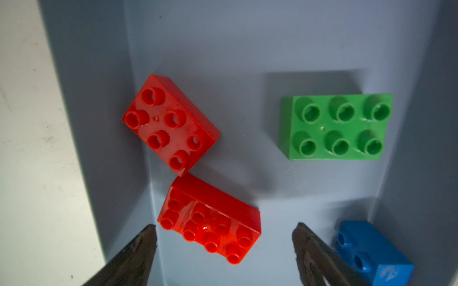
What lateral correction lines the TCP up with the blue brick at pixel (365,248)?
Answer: That's 0.086 metres right.
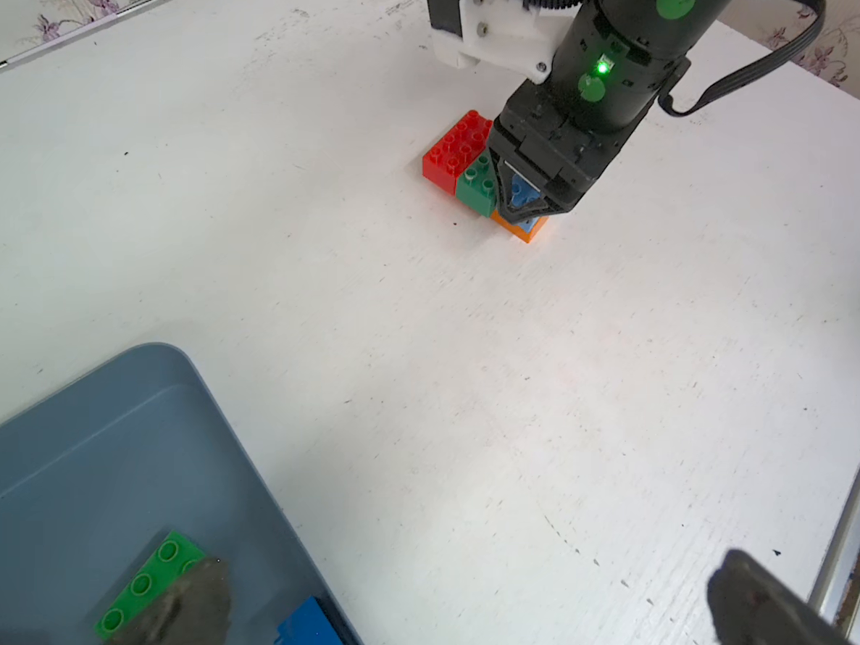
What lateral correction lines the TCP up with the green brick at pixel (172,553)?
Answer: That's 0.154 metres left.
